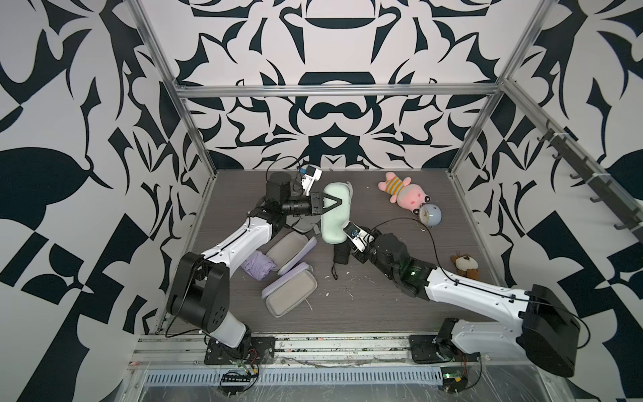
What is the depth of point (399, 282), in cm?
60.2
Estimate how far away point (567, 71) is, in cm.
70.3
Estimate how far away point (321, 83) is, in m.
0.947
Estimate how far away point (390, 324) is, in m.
0.803
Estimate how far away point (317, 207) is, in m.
0.716
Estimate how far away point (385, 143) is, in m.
1.173
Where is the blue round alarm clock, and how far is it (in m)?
(430, 215), 0.973 m
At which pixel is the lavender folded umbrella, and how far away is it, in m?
(257, 263), 0.870 m
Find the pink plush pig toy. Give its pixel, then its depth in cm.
(401, 191), 107.0 cm
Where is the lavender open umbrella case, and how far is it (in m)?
(286, 292), 0.853 m
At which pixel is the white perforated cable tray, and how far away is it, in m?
(289, 378), 0.713 m
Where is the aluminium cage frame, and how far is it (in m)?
(497, 91), 0.936 m
